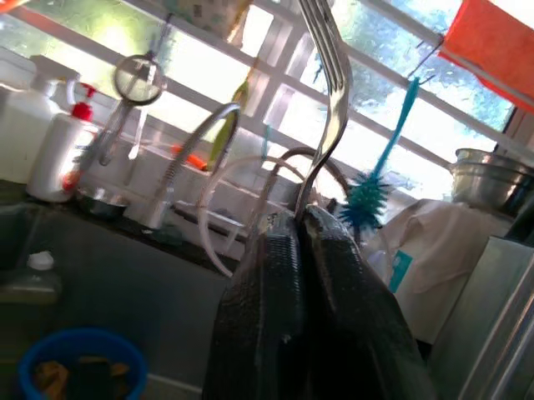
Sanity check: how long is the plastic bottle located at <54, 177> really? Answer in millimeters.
That's around 163 mm.
